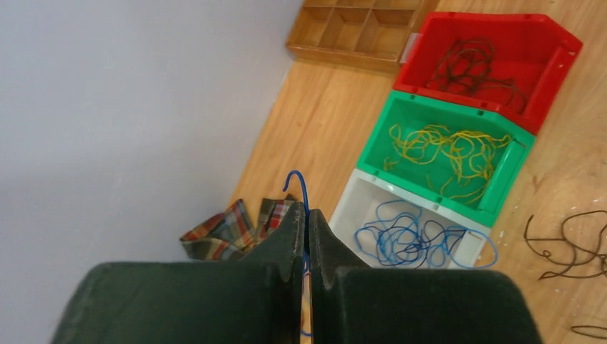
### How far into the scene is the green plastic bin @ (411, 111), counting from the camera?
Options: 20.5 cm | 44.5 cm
44.5 cm

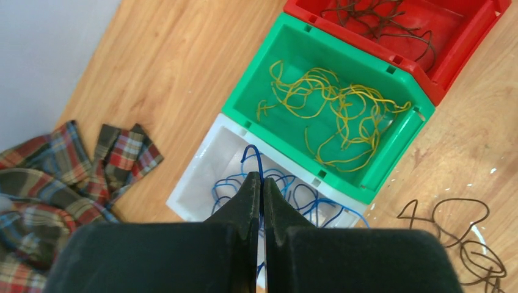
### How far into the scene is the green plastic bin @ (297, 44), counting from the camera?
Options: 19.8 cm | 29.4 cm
29.4 cm

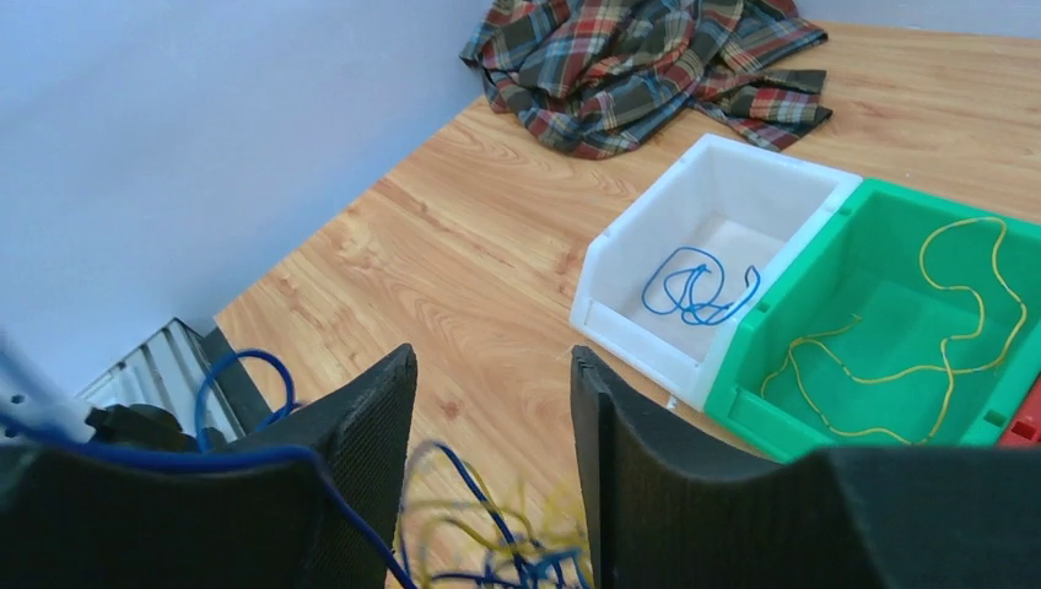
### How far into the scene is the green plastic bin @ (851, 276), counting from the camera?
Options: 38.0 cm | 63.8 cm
38.0 cm

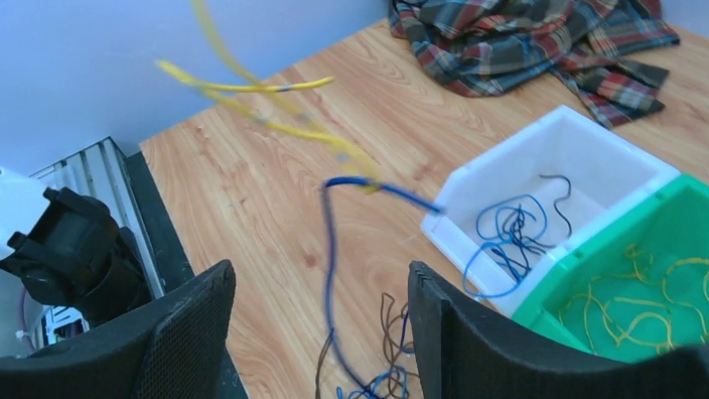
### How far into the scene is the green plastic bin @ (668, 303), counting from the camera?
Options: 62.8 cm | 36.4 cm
36.4 cm

